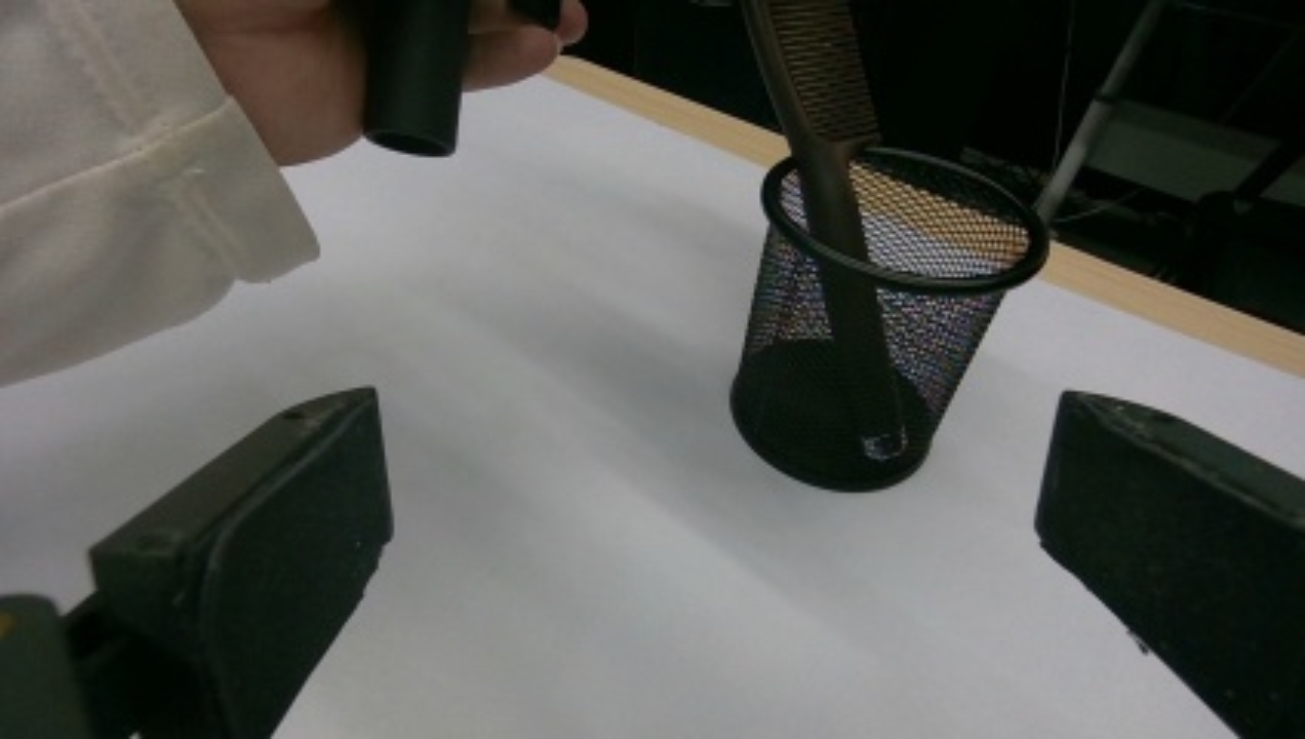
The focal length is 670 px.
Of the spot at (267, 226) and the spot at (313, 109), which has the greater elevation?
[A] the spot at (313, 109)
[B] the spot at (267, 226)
[A]
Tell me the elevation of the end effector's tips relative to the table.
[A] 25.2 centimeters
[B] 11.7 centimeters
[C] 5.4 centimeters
[B]
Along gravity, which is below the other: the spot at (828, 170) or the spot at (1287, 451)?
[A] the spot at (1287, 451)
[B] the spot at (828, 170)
[A]
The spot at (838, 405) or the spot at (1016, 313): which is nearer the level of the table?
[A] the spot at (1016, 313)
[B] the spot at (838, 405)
[A]
